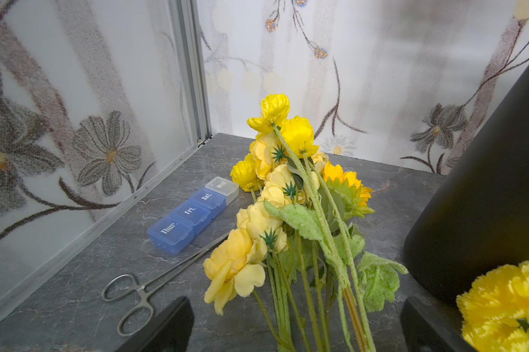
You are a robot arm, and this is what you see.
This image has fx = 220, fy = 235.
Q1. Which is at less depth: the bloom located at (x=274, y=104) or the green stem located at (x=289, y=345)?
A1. green stem

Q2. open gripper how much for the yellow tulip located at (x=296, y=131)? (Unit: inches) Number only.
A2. 1.3

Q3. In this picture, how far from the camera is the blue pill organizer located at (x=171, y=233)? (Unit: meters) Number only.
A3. 0.224

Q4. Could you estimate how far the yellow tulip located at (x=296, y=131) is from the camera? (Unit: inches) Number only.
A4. 9.5

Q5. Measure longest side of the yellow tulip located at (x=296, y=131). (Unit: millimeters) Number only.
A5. 46

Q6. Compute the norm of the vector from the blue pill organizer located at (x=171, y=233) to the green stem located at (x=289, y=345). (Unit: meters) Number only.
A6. 0.153

